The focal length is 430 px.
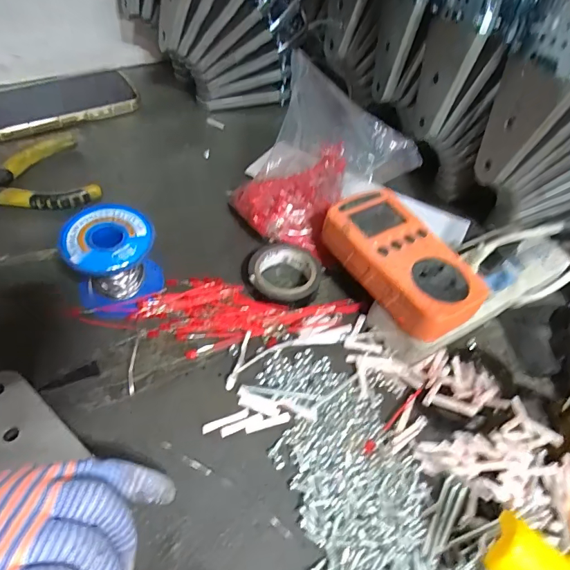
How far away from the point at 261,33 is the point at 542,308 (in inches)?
15.61

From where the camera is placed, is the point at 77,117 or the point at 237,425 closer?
the point at 237,425

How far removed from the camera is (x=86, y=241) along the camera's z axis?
0.291 m

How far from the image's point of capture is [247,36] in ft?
1.511

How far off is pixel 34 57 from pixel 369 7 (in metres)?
0.382

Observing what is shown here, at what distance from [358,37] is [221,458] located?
429mm

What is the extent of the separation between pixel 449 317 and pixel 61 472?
0.809ft

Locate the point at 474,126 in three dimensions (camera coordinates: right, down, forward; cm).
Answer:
(17.7, -14.8, 39.6)

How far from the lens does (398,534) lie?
0.255m

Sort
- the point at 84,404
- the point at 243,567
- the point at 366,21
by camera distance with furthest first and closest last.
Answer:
the point at 366,21, the point at 84,404, the point at 243,567

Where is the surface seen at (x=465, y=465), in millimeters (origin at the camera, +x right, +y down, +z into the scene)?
(123, 123, 290)

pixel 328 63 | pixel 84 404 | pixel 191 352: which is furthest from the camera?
pixel 328 63

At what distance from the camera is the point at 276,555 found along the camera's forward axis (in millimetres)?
250

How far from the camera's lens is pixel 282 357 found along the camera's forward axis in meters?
0.324

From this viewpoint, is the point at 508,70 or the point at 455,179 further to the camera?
the point at 455,179

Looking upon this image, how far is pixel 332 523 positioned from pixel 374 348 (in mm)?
129

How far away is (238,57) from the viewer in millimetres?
476

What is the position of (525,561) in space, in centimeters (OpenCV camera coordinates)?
(11.9, 13.7, 21.1)

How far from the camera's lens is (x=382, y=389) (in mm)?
320

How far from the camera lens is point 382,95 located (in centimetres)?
42.6

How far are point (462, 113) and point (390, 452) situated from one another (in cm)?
29.6

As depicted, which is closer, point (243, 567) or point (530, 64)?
point (243, 567)

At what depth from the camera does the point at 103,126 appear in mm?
487
